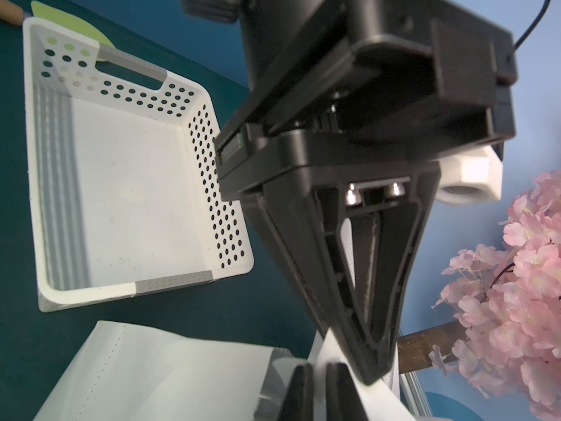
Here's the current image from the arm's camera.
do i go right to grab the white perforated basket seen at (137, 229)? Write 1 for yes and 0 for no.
0
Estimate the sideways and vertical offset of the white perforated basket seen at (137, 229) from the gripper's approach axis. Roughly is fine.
0.24 m to the left and 0.07 m down.
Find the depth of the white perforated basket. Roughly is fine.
Around 0.36 m.
